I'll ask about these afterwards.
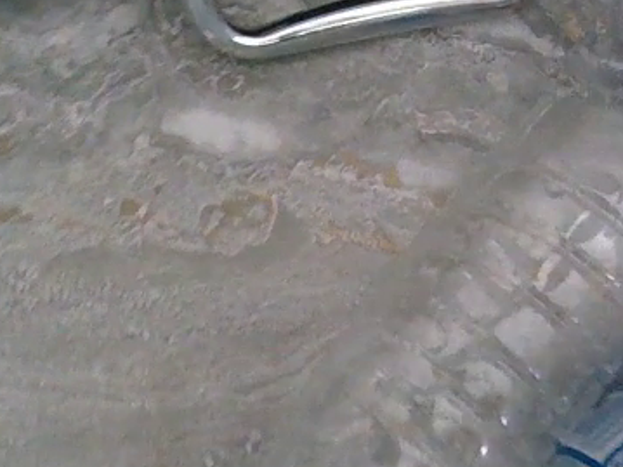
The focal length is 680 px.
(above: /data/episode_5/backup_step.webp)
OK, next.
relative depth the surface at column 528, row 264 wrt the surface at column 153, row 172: -4 cm.
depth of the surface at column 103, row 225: 19 cm.
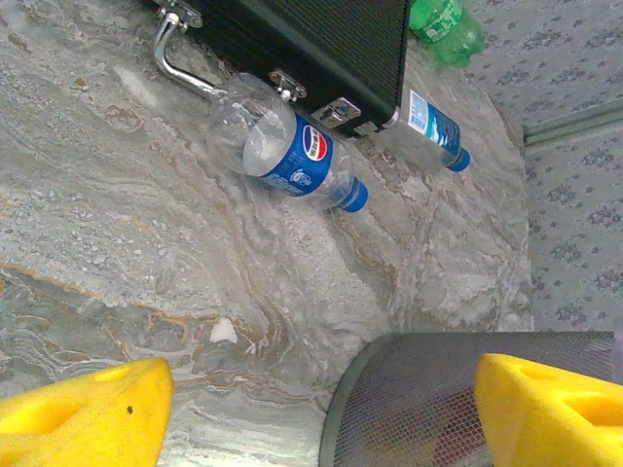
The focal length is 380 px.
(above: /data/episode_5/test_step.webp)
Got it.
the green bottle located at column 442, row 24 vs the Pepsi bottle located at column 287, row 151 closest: The Pepsi bottle.
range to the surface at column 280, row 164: 26 cm.
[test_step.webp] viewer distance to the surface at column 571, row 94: 67 cm.
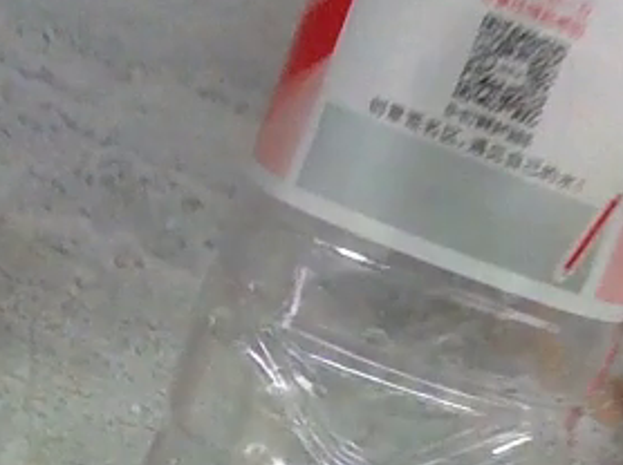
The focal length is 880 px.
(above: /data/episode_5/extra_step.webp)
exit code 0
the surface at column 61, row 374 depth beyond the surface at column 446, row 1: 9 cm.
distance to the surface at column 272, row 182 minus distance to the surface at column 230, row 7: -5 cm.
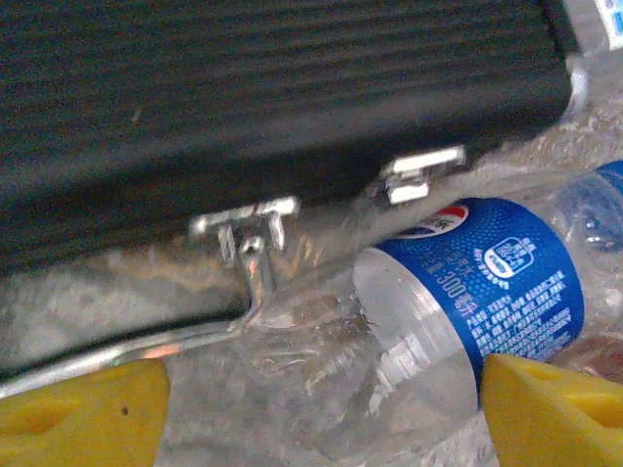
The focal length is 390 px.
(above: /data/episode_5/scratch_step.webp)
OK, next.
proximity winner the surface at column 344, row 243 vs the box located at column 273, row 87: The box located at column 273, row 87.
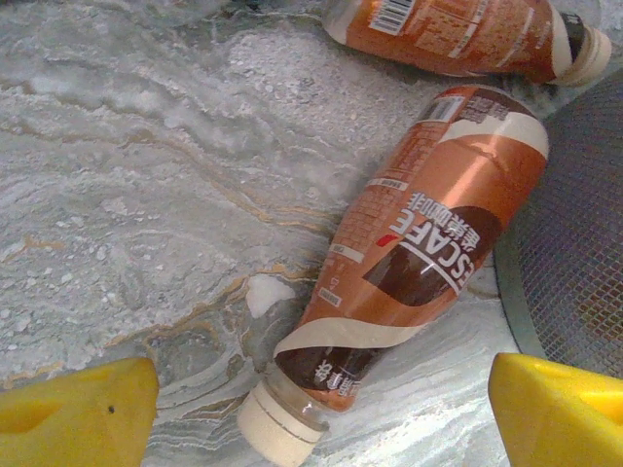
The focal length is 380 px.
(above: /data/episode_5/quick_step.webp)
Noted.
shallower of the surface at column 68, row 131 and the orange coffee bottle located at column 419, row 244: The orange coffee bottle located at column 419, row 244.
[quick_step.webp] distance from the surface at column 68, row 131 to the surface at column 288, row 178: 10 cm.
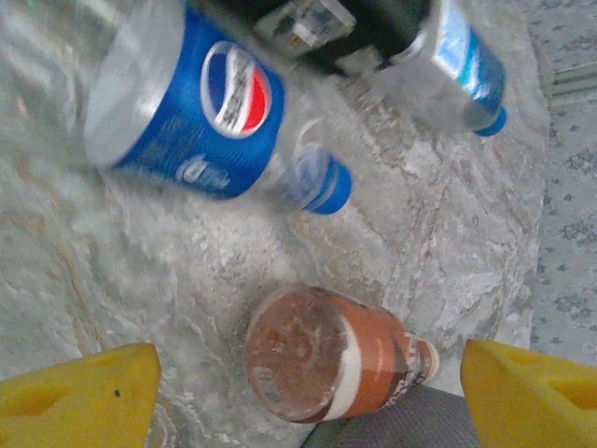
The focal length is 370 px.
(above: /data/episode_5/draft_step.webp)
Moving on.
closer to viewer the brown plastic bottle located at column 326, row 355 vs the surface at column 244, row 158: The surface at column 244, row 158.
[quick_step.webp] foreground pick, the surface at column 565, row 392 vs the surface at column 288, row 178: The surface at column 565, row 392.
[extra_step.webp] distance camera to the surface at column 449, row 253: 11 cm.
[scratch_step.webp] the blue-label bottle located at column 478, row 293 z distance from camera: 9 cm.
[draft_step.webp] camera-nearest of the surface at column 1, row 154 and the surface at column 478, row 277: The surface at column 1, row 154.
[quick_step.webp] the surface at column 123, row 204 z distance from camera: 17 cm.
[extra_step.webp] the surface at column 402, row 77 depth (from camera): 11 cm.
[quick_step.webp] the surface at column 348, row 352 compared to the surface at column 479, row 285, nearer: The surface at column 348, row 352.
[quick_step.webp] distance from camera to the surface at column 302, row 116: 19 cm.
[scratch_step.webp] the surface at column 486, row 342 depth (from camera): 9 cm.
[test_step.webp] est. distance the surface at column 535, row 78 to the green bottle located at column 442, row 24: 27 cm.
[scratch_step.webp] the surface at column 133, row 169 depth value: 8 cm.
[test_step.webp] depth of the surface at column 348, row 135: 37 cm.
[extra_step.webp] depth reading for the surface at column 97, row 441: 19 cm.
